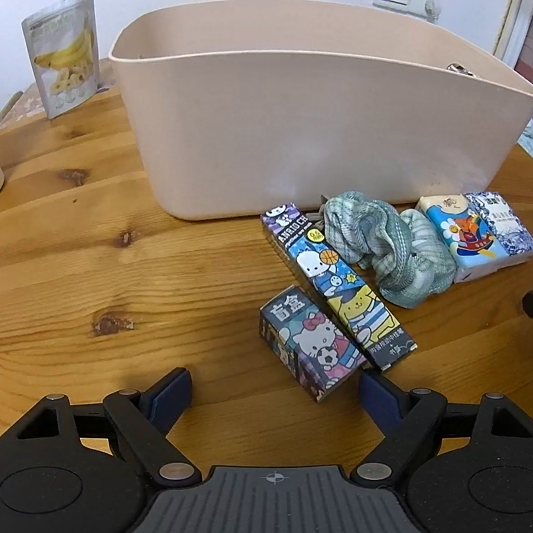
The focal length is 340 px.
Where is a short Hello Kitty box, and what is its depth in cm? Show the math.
Location: (306, 343)
Edges: (273, 298), (342, 381)
Apparent size = sqrt((342 - 273)^2 + (381 - 298)^2) = 108 px
Physical size: about 5.1 cm
Distance from the camera = focal length * physical size / apparent size = 340 * 5.1 / 108 = 16.1 cm
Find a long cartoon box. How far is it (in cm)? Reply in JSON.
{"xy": [335, 287], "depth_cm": 16.6}
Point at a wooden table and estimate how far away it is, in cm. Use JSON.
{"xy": [53, 278], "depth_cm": 18.9}
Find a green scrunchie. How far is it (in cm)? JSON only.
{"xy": [385, 249], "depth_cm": 16.5}
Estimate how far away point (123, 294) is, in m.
0.186
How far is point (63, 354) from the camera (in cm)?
16.3
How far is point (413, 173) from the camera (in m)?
0.197
